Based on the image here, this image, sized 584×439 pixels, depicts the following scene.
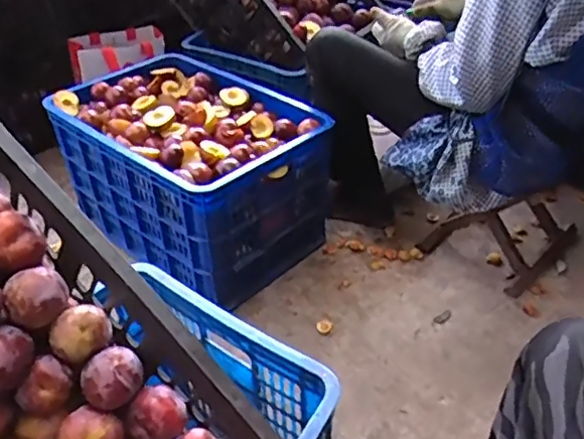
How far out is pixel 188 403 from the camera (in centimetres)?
57.5

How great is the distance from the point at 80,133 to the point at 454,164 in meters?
0.747

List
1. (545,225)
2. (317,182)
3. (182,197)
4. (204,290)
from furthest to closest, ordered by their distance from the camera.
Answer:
(545,225), (317,182), (204,290), (182,197)

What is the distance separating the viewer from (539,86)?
3.071 feet

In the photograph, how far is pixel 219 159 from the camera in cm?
107.3

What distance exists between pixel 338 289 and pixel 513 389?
701mm

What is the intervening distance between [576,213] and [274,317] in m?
0.805

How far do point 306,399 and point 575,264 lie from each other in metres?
0.884

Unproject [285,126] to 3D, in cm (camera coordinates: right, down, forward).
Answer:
(-1.3, -19.2, 118.0)

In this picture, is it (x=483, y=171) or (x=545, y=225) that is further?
(x=545, y=225)

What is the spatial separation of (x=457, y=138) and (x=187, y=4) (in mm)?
894

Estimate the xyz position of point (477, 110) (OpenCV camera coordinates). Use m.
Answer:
(0.324, -0.190, 1.000)

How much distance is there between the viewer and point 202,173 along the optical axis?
105.1cm

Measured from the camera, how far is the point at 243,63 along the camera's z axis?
1394 mm

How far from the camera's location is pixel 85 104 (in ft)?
4.048

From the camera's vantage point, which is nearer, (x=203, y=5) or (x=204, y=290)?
(x=204, y=290)

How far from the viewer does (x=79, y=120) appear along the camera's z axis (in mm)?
1168

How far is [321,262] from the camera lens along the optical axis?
1316 mm

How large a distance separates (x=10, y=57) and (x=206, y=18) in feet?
1.730

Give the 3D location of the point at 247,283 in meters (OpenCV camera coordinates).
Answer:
(-0.089, 0.128, 1.144)

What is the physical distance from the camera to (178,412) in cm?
54.4

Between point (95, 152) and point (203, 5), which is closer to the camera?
point (95, 152)

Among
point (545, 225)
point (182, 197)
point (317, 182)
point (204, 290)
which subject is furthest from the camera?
point (545, 225)
